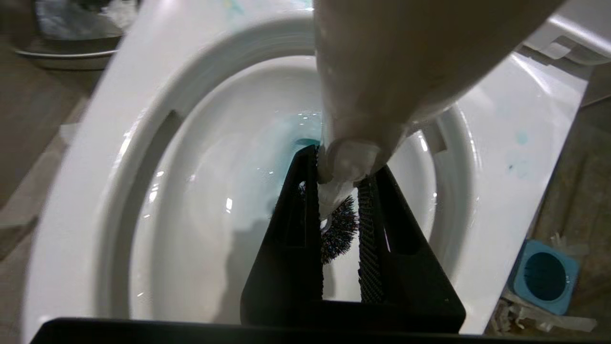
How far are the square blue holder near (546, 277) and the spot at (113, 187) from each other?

Straight line: 65.5 cm.

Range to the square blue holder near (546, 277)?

Approximately 52.2 cm.

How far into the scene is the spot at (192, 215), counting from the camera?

34.7 cm, roughly.

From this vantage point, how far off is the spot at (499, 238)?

The camera is 26.4 cm from the spot at (499, 238).

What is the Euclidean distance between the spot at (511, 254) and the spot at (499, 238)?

I'd say 1.7 cm.

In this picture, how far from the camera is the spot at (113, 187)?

Maybe 23.5 cm.

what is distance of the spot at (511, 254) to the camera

That's 26.3 cm.

